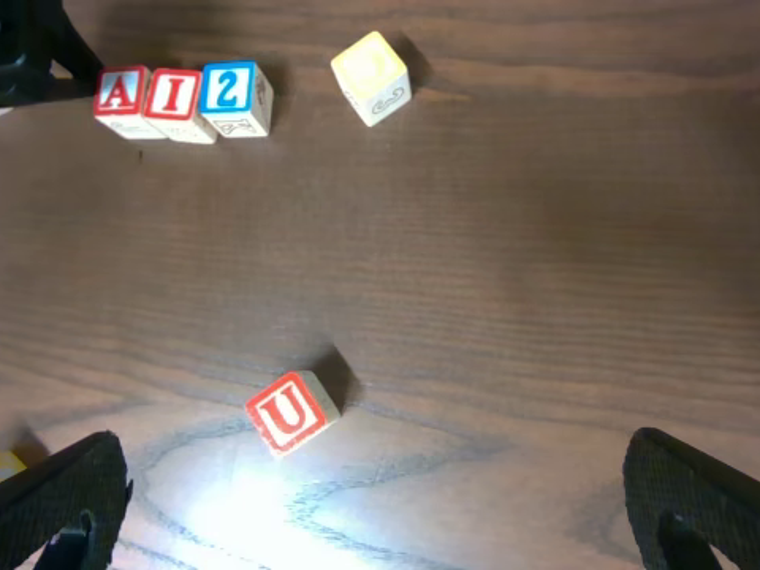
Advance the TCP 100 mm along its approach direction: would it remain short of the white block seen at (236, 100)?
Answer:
Yes.
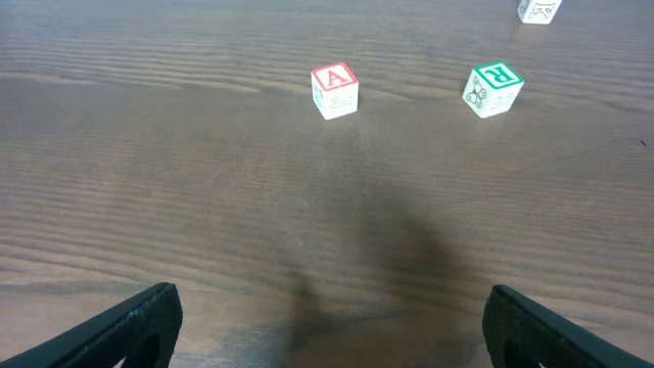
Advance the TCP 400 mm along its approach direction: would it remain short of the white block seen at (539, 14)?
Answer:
No.
